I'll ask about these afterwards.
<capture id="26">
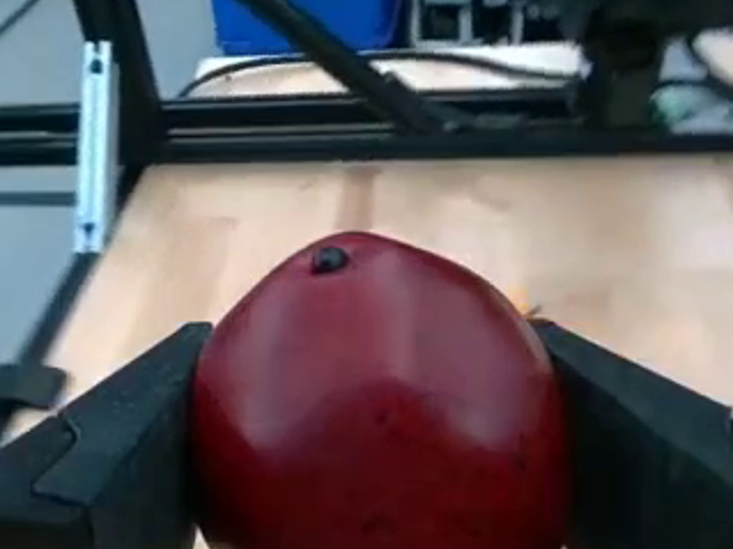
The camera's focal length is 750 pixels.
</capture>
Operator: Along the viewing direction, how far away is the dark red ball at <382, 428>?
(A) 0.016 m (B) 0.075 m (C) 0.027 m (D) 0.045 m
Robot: (B) 0.075 m
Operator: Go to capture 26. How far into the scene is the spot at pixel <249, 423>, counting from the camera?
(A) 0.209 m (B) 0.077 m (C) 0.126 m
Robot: (B) 0.077 m
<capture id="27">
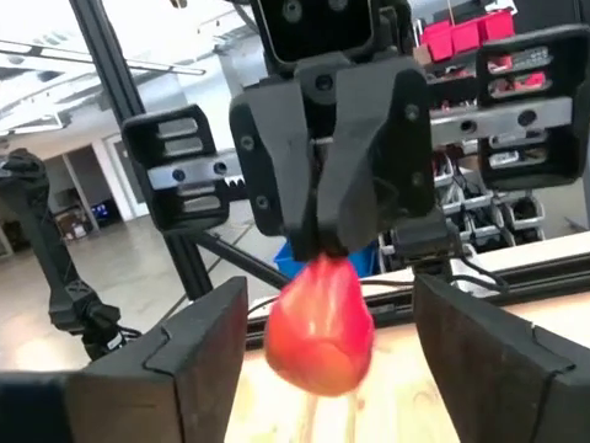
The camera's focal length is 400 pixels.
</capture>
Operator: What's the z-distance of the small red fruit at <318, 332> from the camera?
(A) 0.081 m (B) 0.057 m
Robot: (A) 0.081 m
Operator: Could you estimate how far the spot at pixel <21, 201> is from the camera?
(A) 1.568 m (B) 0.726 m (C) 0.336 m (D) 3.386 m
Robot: (B) 0.726 m
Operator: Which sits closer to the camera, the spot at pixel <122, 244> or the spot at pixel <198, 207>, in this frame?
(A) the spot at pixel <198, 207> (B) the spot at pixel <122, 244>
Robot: (A) the spot at pixel <198, 207>
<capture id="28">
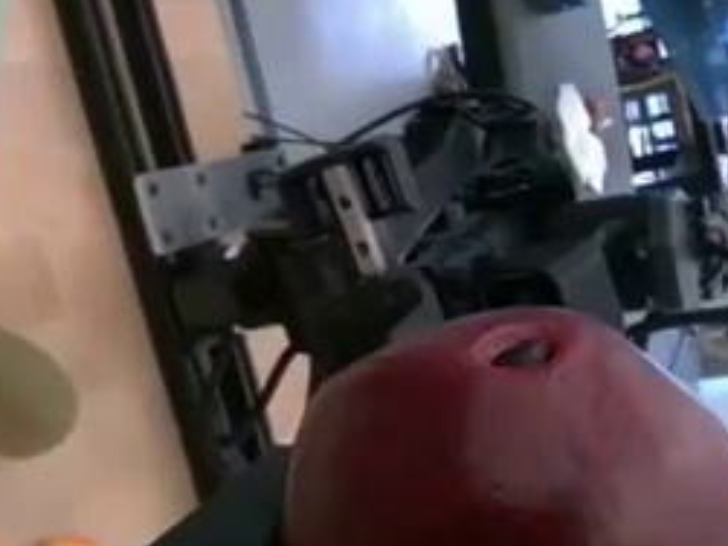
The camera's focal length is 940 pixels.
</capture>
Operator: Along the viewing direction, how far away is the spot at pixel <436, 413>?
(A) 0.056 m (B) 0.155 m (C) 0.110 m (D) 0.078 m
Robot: (D) 0.078 m
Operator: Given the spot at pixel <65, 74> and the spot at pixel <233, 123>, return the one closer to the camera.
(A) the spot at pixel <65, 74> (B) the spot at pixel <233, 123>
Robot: (A) the spot at pixel <65, 74>
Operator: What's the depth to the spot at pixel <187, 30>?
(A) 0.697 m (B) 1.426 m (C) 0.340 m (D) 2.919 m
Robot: (A) 0.697 m
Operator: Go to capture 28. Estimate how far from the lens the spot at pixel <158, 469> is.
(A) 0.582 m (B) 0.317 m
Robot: (A) 0.582 m
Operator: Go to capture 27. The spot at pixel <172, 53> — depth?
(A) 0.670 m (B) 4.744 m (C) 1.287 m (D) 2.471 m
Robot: (B) 4.744 m
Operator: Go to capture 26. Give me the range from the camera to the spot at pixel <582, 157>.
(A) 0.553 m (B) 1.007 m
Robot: (A) 0.553 m
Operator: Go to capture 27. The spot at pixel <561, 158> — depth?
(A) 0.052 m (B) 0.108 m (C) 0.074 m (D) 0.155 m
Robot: (D) 0.155 m
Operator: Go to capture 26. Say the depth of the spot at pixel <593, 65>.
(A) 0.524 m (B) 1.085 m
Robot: (A) 0.524 m
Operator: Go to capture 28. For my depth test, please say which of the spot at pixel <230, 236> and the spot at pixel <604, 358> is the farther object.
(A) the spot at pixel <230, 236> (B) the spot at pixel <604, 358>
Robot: (A) the spot at pixel <230, 236>
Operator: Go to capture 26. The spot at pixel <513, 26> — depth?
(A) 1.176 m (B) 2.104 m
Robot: (B) 2.104 m
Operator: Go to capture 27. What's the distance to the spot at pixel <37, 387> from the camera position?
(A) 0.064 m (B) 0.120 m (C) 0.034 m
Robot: (C) 0.034 m
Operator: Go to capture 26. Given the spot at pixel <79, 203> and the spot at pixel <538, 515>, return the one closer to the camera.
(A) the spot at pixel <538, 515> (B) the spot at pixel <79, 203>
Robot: (A) the spot at pixel <538, 515>
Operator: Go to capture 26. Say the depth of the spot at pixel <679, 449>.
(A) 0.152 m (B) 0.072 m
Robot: (B) 0.072 m
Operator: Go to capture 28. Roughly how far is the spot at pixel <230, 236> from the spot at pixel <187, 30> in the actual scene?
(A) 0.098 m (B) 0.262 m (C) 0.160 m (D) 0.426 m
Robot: (C) 0.160 m
